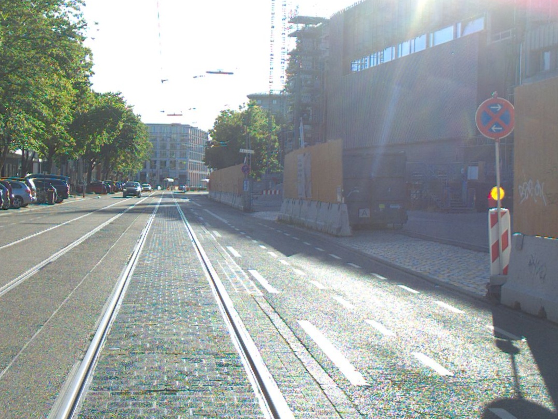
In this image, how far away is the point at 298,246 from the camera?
2197cm

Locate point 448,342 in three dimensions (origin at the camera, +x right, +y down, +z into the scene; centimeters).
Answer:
(176, 133, 901)

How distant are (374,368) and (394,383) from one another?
484 millimetres

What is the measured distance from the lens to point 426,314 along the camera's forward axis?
11.0 m

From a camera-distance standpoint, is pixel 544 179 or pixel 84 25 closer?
pixel 544 179

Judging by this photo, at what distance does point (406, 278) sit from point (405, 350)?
7.17 meters

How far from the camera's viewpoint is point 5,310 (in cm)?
948

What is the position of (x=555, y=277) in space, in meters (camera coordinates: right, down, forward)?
(3.56, 0.83, 11.24)

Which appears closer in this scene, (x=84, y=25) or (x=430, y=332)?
(x=430, y=332)

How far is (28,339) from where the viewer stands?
7.90m

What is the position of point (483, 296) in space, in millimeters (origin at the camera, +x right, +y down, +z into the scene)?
(3154, 1285, 13367)

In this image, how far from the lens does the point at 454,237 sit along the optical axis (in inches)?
992

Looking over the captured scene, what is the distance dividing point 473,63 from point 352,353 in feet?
191

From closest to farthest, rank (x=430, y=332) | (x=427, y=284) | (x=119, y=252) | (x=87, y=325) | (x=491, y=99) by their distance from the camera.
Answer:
1. (x=87, y=325)
2. (x=430, y=332)
3. (x=491, y=99)
4. (x=427, y=284)
5. (x=119, y=252)

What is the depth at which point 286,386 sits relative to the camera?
646 centimetres

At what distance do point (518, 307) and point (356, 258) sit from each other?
23.7 feet

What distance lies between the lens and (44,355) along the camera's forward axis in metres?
7.26

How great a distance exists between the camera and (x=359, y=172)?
101ft

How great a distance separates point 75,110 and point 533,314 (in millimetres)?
50456

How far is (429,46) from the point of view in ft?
230

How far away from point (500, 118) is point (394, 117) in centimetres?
6421

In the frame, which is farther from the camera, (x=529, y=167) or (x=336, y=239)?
(x=336, y=239)

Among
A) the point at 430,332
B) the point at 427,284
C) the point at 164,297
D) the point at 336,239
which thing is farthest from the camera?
the point at 336,239
